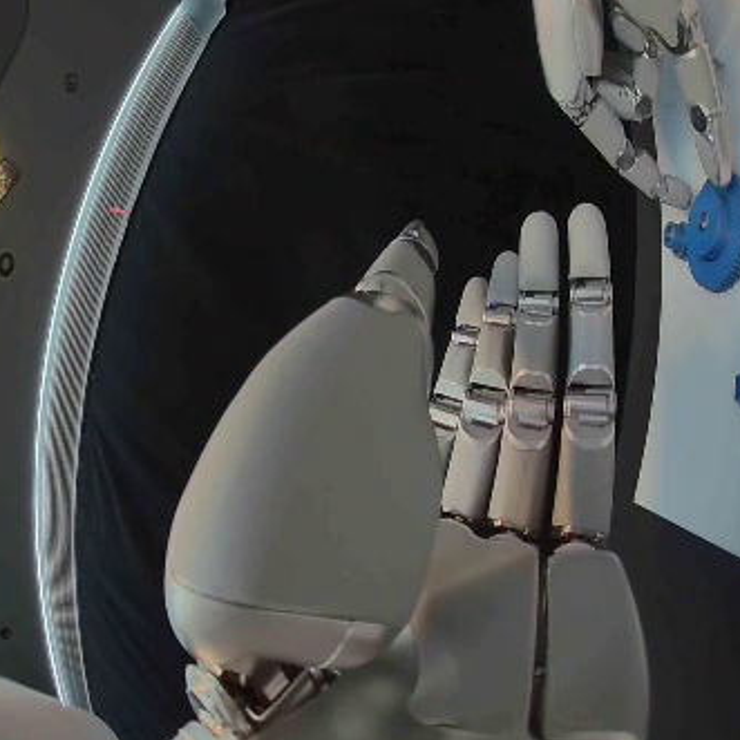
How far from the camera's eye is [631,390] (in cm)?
20.8

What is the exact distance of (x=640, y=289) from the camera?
0.699 ft

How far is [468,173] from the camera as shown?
1.952 ft

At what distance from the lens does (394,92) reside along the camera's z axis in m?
0.69

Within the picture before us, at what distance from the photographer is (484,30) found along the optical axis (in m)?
0.63

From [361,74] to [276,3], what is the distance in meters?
0.84

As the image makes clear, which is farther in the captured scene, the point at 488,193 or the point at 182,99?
the point at 182,99

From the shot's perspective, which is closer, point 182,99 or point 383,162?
point 383,162

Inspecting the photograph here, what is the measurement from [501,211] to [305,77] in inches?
29.57

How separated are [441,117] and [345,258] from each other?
0.38 m

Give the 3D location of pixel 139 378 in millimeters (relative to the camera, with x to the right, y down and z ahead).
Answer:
(-766, 39, 852)

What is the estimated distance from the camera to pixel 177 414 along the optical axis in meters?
0.77

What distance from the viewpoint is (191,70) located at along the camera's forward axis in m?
1.11

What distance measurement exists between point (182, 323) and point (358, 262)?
570 millimetres

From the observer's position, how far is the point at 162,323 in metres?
0.85

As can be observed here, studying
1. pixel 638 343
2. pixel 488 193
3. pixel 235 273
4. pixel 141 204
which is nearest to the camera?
pixel 638 343

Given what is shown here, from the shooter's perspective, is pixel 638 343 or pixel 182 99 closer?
pixel 638 343

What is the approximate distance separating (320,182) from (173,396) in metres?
0.64

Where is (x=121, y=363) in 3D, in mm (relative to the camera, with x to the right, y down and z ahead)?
(-904, 0, 900)

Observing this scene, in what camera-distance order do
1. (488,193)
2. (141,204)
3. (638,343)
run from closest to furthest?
(638,343) < (488,193) < (141,204)

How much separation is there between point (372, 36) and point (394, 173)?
19.81 inches

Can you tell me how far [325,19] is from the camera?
0.84 metres

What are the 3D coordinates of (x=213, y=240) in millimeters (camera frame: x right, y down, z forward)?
(-474, -304, 815)
